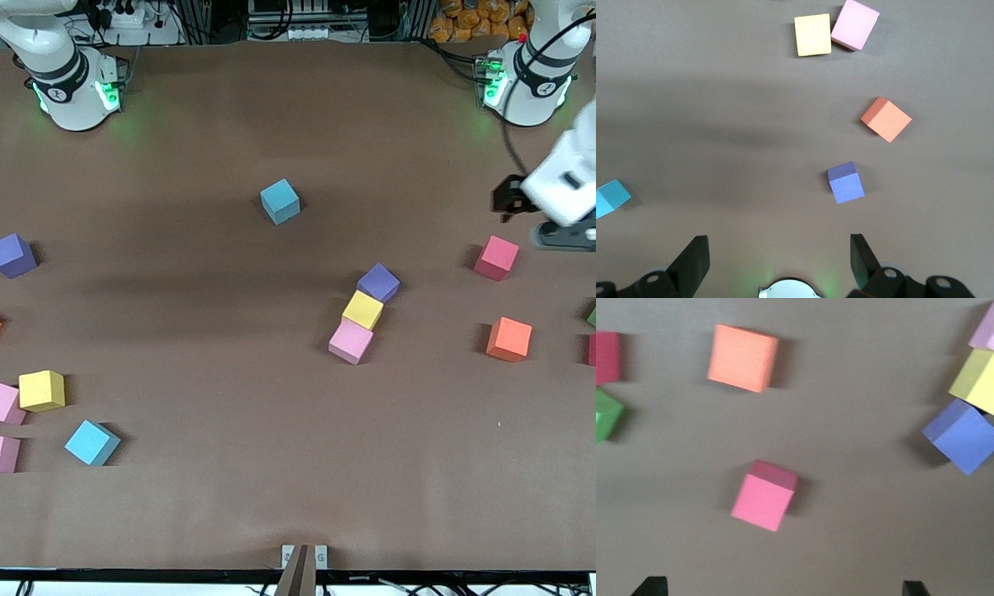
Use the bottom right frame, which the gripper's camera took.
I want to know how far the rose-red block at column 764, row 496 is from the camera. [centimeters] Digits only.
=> 48.2
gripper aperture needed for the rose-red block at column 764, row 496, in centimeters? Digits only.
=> 6.2
